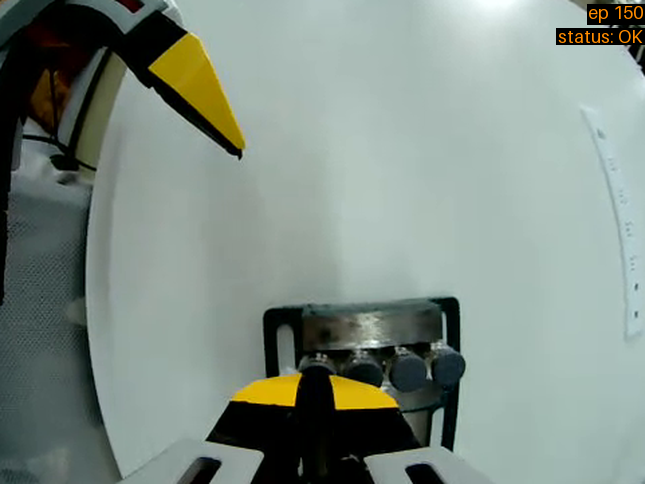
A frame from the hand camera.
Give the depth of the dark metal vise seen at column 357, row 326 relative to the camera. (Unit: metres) around 0.099 meters
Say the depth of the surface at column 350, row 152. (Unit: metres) around 0.210 meters
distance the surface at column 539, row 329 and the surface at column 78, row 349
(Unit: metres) around 0.428 meters
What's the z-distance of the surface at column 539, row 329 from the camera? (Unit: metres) around 0.184 meters
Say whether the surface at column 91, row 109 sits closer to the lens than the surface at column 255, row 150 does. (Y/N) N
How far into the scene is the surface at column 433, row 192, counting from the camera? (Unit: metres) around 0.204 meters
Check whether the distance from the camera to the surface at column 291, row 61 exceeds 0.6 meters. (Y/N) N
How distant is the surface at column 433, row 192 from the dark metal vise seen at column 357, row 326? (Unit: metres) around 0.145 meters
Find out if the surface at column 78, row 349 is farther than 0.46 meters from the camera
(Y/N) N
